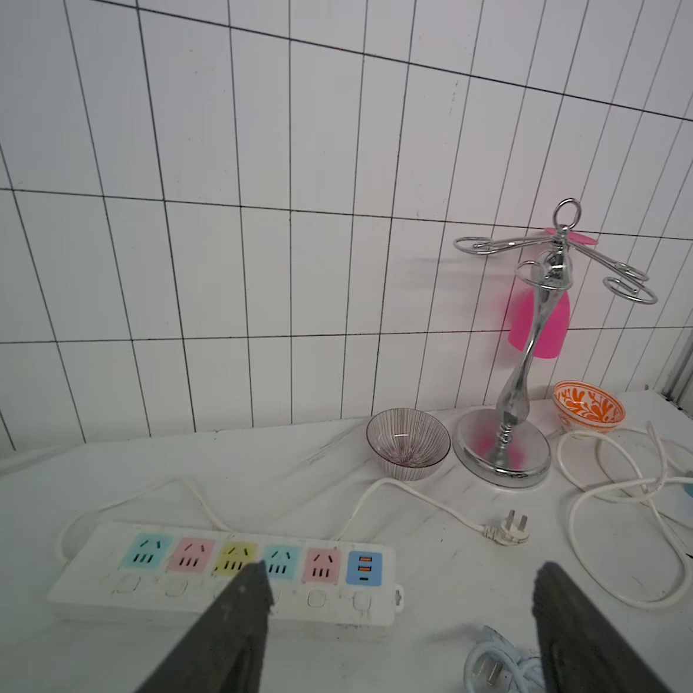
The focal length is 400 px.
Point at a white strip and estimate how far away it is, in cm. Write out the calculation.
Location: (99, 582)
Endpoints: (65, 568), (398, 583)
Size in pixels = √((398 − 65)² + (583 − 568)²) = 333 px
Physical size ≈ 29.6 cm
Distance = focal length × physical size / size in pixels = 400 × 29.6 / 333 = 35.6 cm
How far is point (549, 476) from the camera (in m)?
0.576
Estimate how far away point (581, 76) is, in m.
0.491
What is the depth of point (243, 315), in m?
0.516
